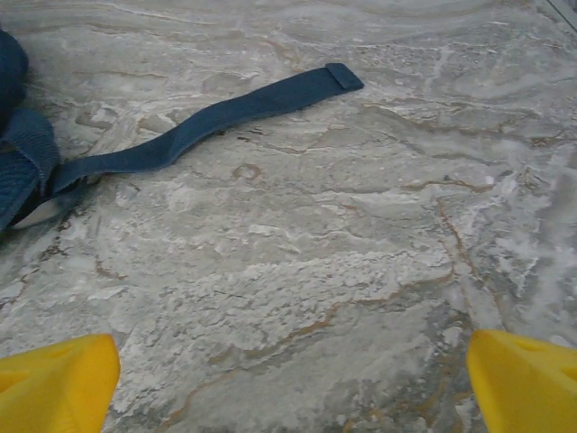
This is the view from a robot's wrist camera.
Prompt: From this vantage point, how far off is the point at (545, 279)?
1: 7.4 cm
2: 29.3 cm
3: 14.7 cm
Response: 3: 14.7 cm

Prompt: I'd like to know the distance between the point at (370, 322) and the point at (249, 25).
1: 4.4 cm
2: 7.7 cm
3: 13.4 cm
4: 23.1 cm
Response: 4: 23.1 cm

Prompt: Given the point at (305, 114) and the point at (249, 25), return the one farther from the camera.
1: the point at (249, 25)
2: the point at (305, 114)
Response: 1: the point at (249, 25)

